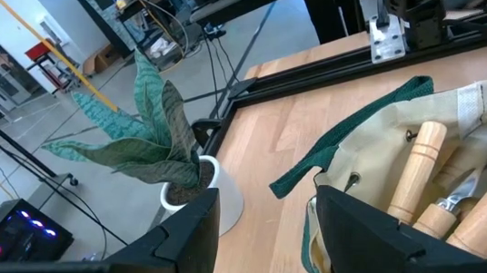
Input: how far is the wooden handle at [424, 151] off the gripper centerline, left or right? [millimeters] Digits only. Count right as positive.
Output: 123
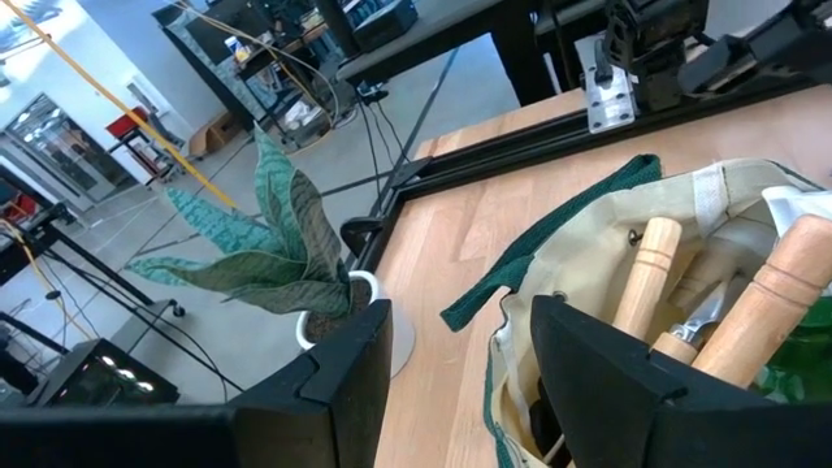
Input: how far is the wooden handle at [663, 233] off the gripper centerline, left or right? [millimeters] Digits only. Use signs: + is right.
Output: 116
